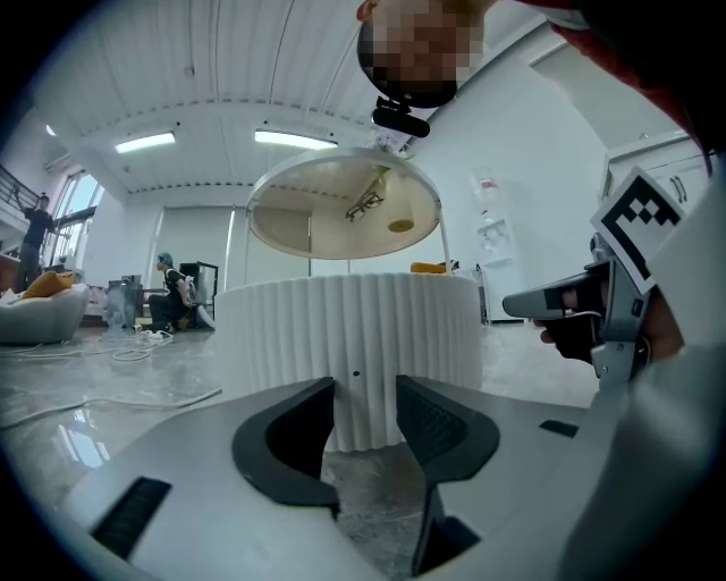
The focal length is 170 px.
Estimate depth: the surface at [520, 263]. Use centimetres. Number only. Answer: 96.1
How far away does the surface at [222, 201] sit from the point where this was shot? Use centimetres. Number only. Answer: 272.1
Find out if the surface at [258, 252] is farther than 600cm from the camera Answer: no
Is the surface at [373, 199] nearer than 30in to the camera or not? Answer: yes
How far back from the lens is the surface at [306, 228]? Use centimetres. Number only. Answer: 52.2
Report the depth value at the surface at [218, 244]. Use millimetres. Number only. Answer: 2773
